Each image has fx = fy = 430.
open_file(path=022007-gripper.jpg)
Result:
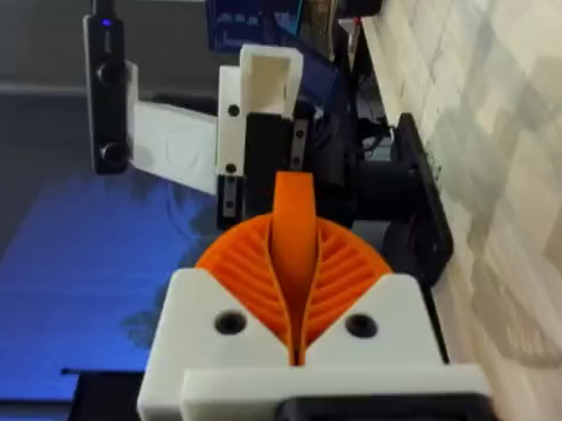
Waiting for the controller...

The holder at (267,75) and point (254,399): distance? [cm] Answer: 19.5 centimetres
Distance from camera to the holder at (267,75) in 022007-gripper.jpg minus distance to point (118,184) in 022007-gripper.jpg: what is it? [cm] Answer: -179.6 centimetres
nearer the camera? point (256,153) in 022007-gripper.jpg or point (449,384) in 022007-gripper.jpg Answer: Point (449,384) in 022007-gripper.jpg
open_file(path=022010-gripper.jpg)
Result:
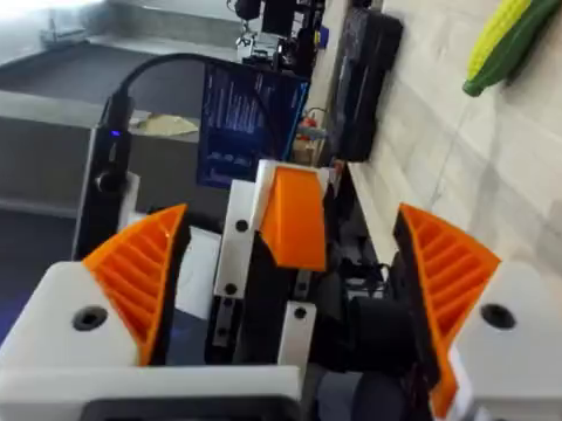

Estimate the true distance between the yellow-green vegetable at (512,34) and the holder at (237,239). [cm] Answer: 22.8 centimetres
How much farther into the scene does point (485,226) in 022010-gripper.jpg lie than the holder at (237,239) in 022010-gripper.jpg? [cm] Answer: 7.1 centimetres
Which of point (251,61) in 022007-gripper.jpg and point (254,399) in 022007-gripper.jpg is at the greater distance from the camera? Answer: Point (251,61) in 022007-gripper.jpg
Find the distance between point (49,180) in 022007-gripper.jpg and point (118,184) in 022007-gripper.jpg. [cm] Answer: 33.1 centimetres
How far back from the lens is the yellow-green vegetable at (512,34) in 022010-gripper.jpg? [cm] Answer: 28.3 centimetres
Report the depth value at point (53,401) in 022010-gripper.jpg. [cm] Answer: 9.7 centimetres
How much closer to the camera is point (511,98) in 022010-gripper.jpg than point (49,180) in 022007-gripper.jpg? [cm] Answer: 173.7 centimetres
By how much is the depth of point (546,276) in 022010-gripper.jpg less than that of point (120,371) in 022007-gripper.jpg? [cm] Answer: 133.7 centimetres
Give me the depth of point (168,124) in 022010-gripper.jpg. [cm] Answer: 201.5 centimetres
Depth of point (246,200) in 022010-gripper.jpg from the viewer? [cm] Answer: 25.1 centimetres
